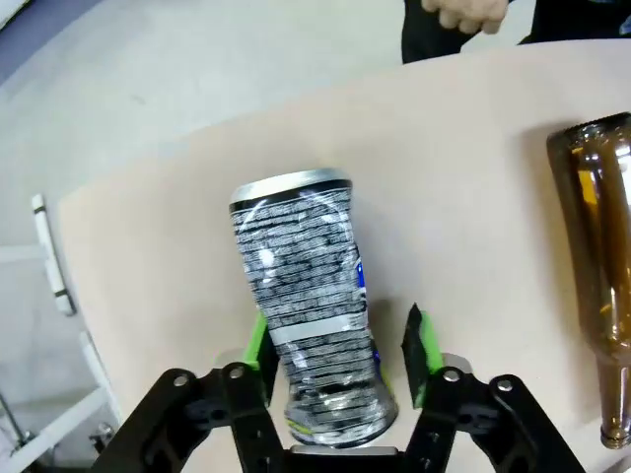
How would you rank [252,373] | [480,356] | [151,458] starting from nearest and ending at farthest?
1. [151,458]
2. [252,373]
3. [480,356]

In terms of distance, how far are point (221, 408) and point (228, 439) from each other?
0.344ft

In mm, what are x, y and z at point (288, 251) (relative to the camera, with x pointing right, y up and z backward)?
(-7, -3, -124)

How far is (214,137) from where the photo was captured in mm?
178

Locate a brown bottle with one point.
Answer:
[601, 277]

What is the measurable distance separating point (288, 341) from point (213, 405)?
39 mm

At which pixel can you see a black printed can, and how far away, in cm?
(308, 297), 12.5 cm

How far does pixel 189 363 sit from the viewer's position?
17.5 cm

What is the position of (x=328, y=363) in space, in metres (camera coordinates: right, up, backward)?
(0.008, -0.044, -0.126)

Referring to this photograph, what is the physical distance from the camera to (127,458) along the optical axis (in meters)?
0.068

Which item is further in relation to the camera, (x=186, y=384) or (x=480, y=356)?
(x=480, y=356)

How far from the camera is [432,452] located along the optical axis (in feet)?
0.239

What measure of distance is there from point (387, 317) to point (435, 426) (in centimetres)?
9.8

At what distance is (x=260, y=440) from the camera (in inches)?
3.10

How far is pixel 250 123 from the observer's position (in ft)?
0.585

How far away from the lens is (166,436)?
0.082 meters

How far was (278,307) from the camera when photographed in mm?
126

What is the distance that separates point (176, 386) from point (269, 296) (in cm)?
4.6

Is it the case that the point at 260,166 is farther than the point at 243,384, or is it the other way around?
the point at 260,166
